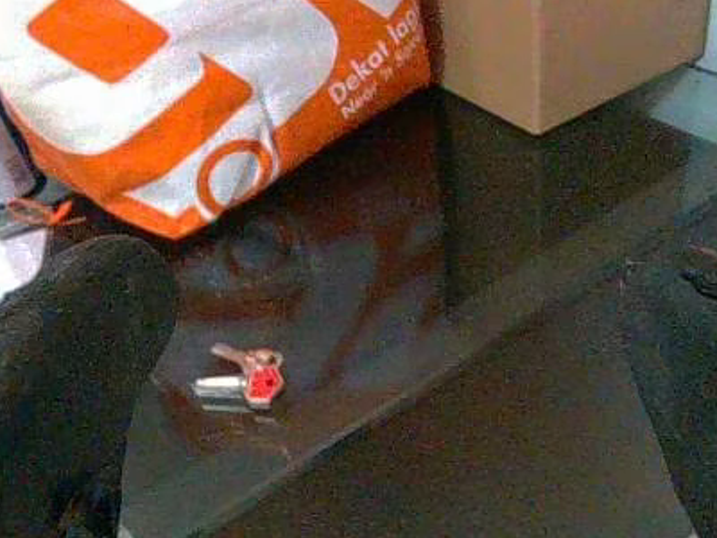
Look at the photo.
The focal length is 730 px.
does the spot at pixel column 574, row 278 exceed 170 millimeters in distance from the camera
Yep
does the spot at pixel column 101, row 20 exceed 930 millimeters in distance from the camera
Nope
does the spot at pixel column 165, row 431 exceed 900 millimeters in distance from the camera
Nope
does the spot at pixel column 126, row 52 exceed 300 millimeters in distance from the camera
Yep
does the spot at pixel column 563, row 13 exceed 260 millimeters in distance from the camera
Yep
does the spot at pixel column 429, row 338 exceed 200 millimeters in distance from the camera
Yep
